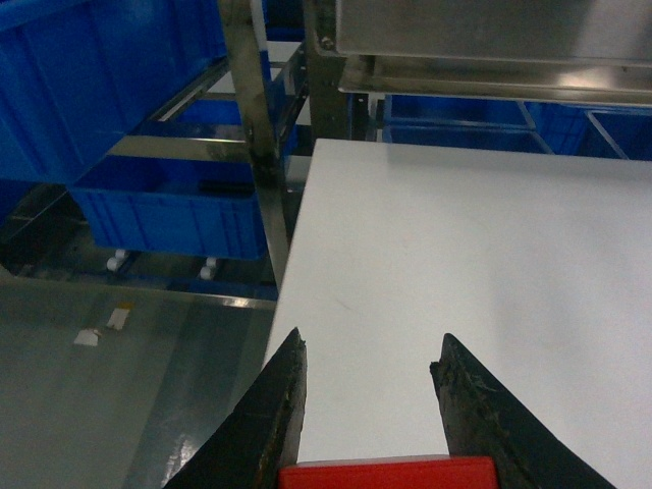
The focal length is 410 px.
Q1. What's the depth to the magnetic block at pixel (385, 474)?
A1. Somewhere near 6.9 cm.

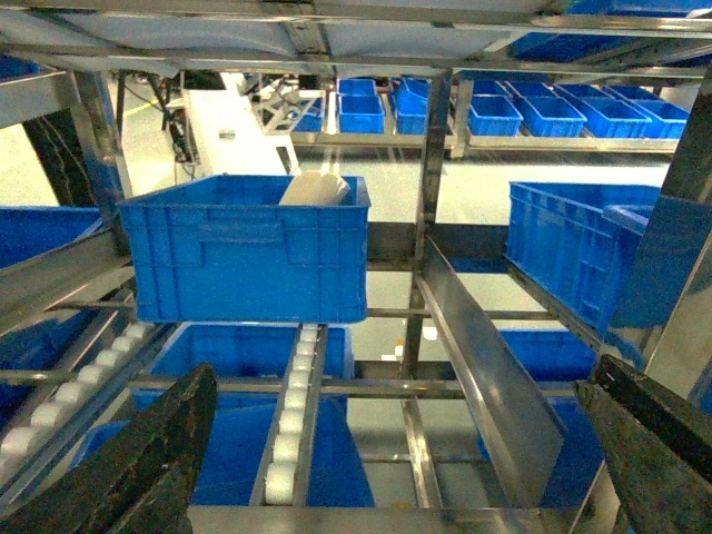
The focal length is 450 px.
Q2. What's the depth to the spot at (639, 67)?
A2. Somewhere near 60.1 cm.

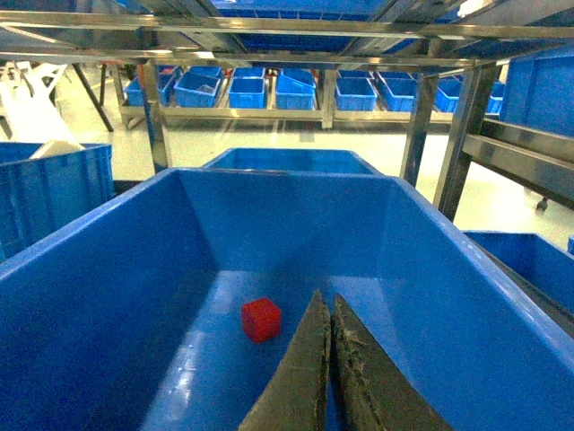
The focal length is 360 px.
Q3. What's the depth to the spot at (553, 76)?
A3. Somewhere near 73.7 cm.

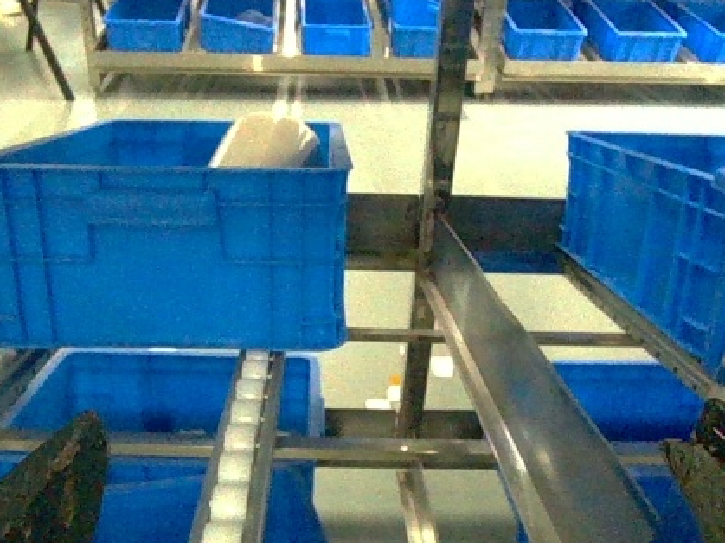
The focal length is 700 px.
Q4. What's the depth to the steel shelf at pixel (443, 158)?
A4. Somewhere near 93.7 cm.

